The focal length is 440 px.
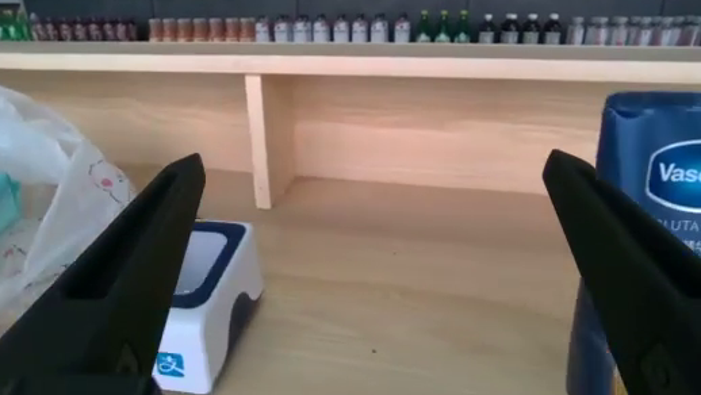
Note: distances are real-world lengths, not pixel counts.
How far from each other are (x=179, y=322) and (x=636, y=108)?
10.15 inches

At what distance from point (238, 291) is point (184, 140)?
0.315 m

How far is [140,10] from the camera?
2178 mm

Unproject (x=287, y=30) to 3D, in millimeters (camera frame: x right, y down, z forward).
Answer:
(-276, -731, 1908)

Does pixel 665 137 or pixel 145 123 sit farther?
pixel 145 123

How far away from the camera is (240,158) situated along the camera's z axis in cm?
55.2

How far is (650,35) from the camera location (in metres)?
1.560

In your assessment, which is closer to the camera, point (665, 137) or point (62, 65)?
point (665, 137)

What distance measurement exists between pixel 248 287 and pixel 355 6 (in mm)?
1888

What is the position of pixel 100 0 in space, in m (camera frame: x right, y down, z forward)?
(-1.270, -1.002, 2.192)

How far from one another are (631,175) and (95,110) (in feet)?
1.954

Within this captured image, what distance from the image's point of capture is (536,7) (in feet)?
5.930

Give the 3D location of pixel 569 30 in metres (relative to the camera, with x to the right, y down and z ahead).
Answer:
(0.808, -0.619, 1.624)

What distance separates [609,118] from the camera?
0.196 m

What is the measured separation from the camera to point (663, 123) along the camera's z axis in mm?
190

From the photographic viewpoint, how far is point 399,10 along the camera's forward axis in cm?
193.2

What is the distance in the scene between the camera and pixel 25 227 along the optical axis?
435mm

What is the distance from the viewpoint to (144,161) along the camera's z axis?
0.588 metres

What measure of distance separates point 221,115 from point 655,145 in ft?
1.476
